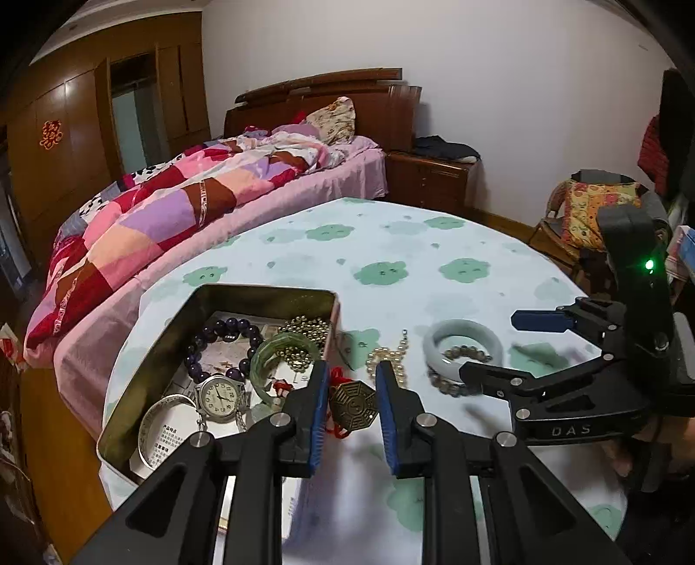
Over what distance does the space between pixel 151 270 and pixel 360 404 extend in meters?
0.80

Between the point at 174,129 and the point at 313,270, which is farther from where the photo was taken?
the point at 174,129

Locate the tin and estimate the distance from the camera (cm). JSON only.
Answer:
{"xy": [261, 296], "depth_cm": 24.6}

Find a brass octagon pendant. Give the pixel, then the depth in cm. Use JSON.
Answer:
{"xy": [353, 403], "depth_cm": 11.5}

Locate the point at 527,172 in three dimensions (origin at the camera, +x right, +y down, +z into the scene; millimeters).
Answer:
(1185, -853, 1356)

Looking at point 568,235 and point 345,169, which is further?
point 345,169

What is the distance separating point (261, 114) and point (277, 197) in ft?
5.42

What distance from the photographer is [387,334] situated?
0.25 m

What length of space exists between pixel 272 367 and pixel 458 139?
6.231 feet

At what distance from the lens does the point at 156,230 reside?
2.156ft

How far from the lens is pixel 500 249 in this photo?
13.38 inches

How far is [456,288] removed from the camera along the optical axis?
29.1cm

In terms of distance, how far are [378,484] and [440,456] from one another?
0.385ft

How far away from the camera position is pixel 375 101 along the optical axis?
4.623ft

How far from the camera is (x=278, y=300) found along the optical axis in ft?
0.81

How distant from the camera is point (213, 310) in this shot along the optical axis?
0.27 m

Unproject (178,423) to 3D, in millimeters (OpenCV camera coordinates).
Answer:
(-142, 102, 169)

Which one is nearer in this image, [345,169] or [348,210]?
[348,210]

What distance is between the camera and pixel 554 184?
1.28 m
